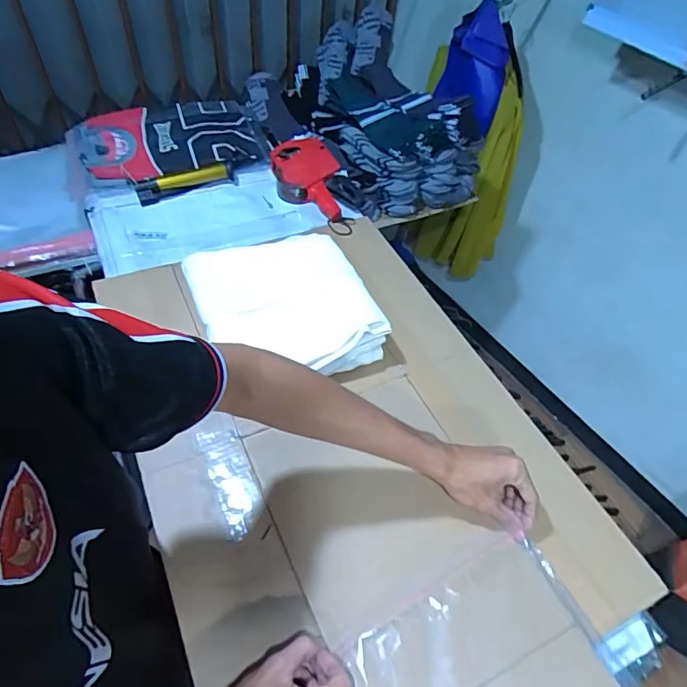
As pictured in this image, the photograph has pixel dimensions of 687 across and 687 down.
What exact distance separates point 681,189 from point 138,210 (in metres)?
1.502

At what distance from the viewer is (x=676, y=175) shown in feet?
4.792

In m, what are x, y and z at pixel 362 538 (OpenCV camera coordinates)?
(0.022, 0.230, 0.583)

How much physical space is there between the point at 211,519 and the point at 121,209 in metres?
0.624

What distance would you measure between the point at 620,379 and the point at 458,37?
4.101ft

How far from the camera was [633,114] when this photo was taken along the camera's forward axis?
1.470 meters

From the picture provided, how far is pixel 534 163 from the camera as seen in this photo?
1747 millimetres

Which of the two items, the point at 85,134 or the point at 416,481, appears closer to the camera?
the point at 416,481

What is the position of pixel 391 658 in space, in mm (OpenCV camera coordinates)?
(48, 314, 495)

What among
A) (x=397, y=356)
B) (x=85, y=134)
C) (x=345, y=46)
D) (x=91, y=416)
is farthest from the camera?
(x=345, y=46)

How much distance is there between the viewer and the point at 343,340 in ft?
2.252

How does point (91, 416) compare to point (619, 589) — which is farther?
point (619, 589)

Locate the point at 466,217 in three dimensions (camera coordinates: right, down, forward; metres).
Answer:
(0.422, -0.434, 1.708)

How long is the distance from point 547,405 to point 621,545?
1.431 m

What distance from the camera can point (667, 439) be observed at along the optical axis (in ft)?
5.387

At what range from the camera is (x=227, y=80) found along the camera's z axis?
6.751 ft

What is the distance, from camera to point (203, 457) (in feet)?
2.076

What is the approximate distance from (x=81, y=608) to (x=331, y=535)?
0.297 meters

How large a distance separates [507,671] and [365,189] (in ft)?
3.045

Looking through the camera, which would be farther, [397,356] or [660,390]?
[660,390]

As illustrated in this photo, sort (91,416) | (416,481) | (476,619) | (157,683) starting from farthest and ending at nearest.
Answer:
(416,481) > (476,619) > (157,683) > (91,416)

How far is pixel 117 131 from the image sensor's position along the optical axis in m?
1.041

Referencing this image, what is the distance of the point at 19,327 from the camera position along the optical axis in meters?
0.265
